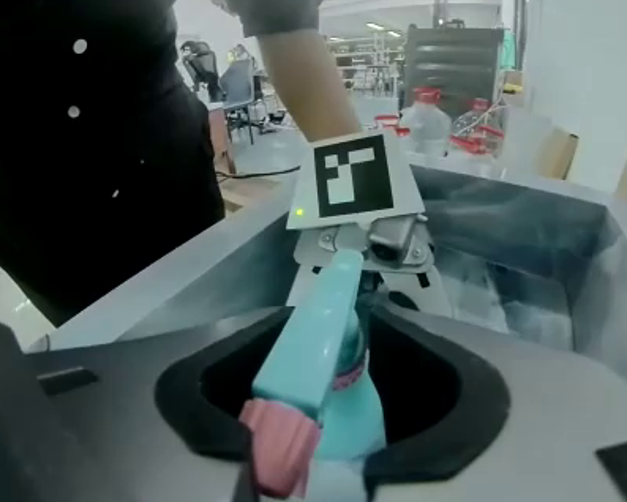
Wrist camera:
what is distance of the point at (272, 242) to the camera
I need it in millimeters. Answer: 225 mm
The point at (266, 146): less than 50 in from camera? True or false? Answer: false
